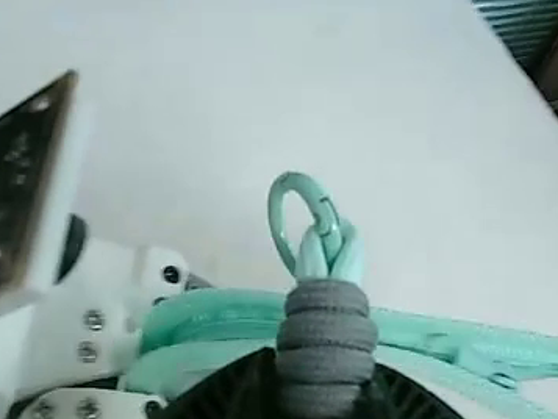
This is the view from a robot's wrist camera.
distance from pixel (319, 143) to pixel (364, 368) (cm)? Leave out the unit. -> 37.0
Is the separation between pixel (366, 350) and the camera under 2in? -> no
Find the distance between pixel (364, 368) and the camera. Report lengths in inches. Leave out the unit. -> 4.9
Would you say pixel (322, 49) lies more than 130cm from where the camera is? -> no
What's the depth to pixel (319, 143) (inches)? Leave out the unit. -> 19.2
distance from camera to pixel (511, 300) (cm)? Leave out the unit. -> 46.6
